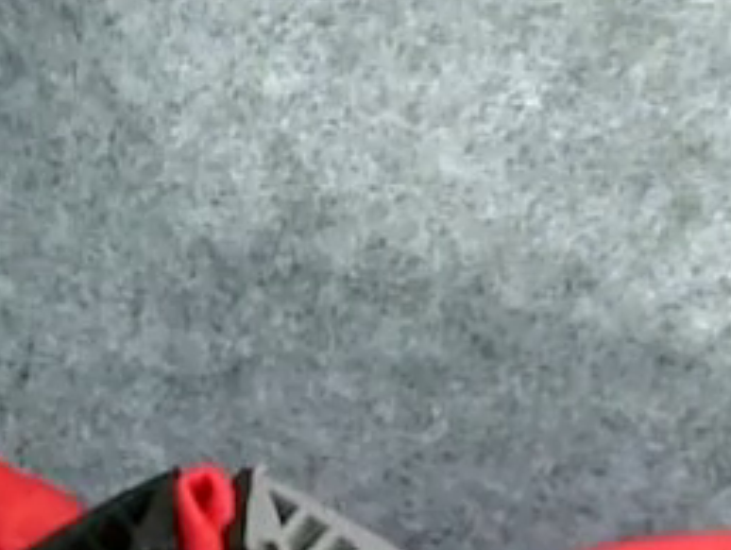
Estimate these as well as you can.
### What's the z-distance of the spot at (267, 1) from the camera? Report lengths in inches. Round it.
roughly 6in

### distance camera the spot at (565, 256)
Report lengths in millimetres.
roughly 161mm

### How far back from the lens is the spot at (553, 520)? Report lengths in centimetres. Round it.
roughly 16cm

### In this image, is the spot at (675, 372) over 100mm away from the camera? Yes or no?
yes

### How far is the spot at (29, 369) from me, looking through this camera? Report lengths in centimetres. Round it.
roughly 16cm

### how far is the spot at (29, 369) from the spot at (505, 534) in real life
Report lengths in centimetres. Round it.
roughly 6cm

